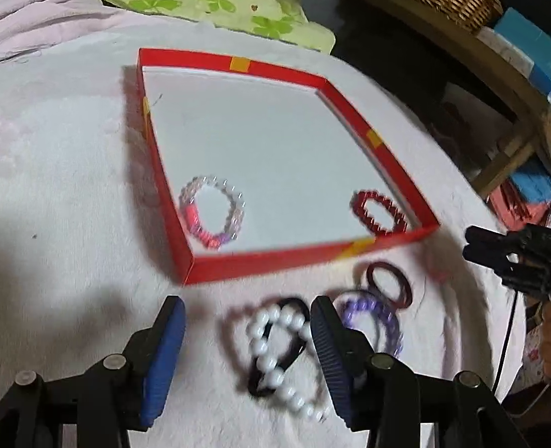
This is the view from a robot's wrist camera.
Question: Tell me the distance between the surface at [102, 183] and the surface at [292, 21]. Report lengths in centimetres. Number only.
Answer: 66.2

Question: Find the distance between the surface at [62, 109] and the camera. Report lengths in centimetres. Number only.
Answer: 21.2

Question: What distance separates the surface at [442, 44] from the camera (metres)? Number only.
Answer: 0.541

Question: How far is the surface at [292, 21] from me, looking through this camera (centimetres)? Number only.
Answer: 63.2

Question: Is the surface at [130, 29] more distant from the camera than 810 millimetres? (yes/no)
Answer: No

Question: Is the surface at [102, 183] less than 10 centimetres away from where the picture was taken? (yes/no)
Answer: No

